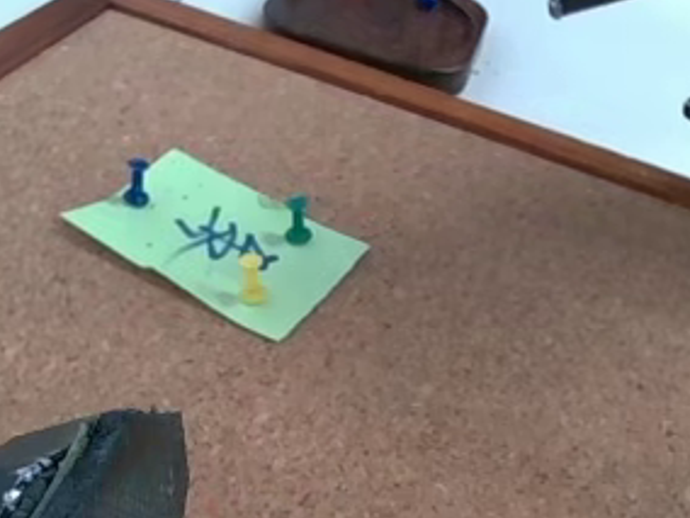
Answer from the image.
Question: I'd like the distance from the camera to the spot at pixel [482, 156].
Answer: 34.6 cm

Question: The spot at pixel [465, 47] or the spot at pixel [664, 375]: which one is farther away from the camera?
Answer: the spot at pixel [465, 47]

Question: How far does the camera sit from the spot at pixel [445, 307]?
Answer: 27.4 cm

